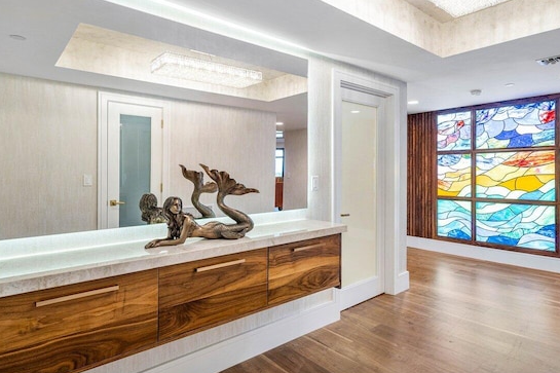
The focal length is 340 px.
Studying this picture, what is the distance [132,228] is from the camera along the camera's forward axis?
2.03 meters

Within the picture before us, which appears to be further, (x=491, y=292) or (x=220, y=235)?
(x=491, y=292)

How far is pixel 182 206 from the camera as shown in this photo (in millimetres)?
2086

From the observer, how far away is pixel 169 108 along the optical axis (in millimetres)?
2081

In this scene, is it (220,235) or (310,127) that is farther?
(310,127)

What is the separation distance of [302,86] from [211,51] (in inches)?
32.9

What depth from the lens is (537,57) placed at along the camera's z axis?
286 cm

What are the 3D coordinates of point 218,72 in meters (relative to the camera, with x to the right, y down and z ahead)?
(-0.42, -0.78, 2.31)

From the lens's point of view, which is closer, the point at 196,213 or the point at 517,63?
the point at 196,213

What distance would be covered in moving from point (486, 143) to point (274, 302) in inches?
183

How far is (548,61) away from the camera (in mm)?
2967

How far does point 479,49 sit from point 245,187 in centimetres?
223

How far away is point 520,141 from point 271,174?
4.19 metres

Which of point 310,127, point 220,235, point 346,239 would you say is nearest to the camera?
point 220,235

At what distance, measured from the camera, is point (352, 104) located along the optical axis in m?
3.32

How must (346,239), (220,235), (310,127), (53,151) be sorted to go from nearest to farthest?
(53,151)
(220,235)
(310,127)
(346,239)

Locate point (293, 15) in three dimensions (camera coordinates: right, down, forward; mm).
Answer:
(86, -1070, 2081)

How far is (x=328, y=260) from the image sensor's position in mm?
2481

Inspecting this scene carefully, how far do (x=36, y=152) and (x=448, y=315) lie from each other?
341cm

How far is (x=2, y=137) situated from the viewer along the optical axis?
5.30 feet

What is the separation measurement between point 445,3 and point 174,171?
6.44 ft

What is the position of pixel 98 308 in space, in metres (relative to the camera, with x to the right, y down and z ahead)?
(-0.78, 0.53, 1.51)

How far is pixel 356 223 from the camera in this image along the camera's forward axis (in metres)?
3.47
